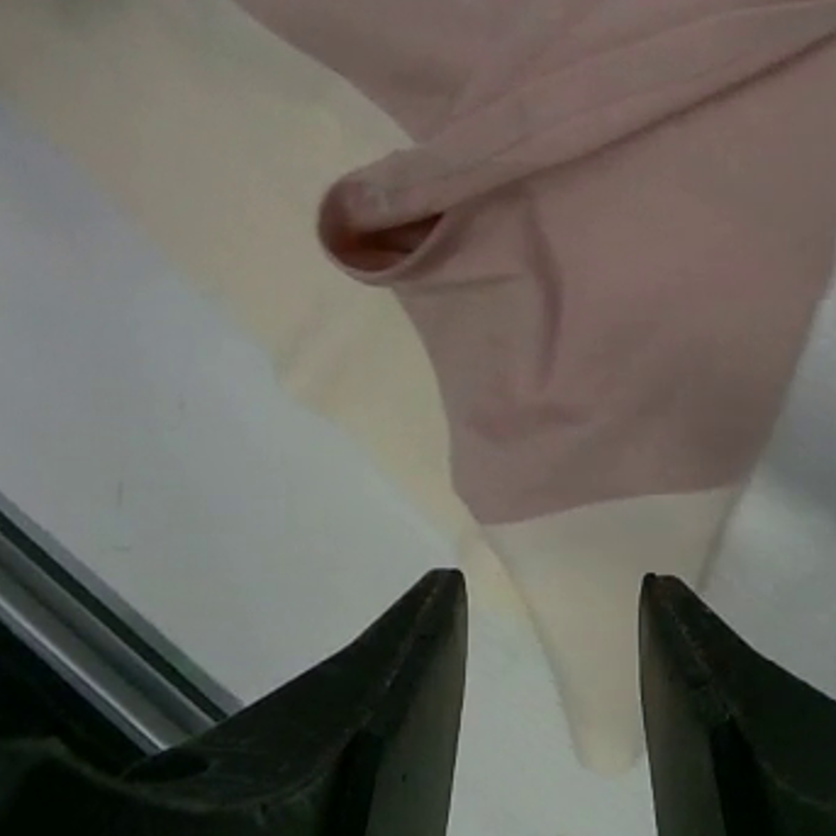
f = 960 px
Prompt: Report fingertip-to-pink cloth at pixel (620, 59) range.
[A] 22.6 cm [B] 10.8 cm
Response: B

